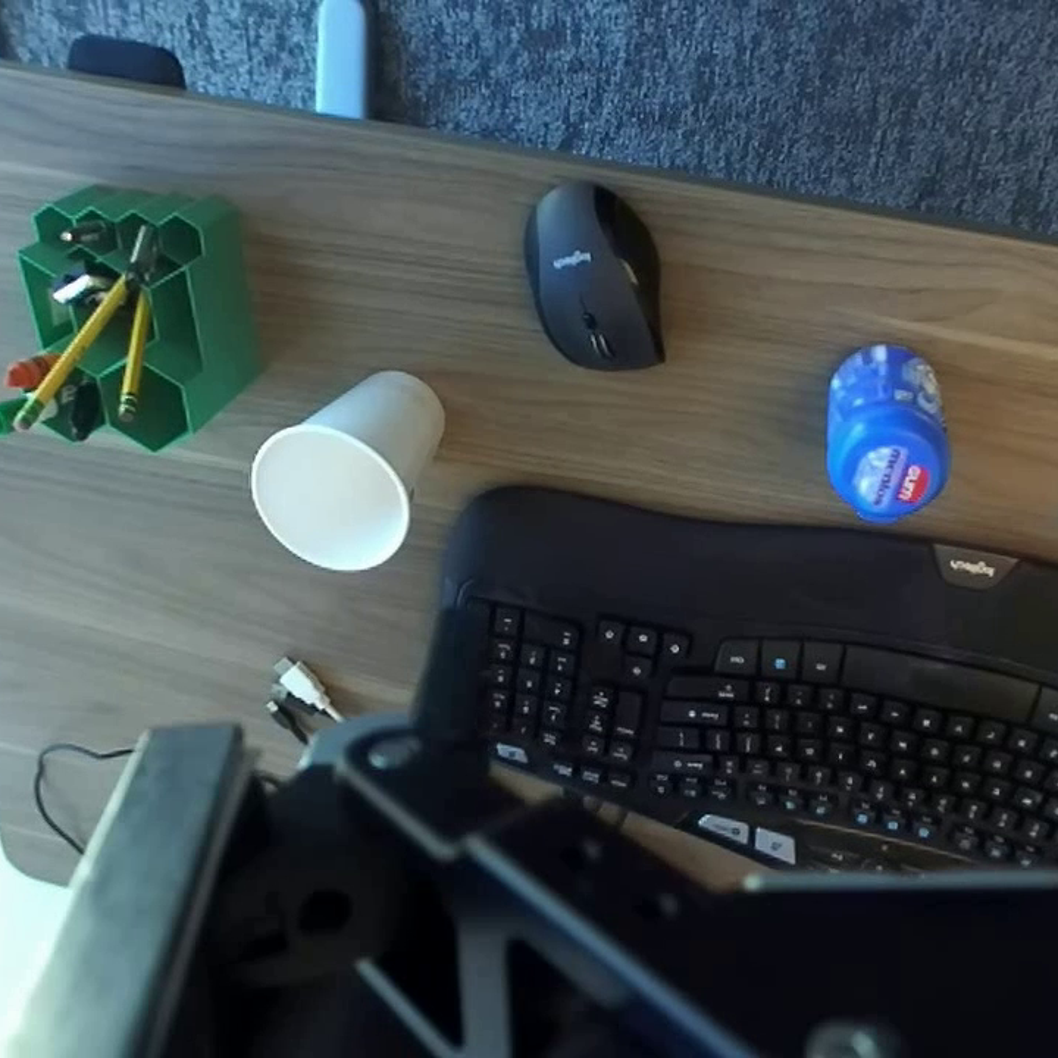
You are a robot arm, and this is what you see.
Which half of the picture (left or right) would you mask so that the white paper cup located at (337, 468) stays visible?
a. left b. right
b
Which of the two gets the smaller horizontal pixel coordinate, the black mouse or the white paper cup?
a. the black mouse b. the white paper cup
b
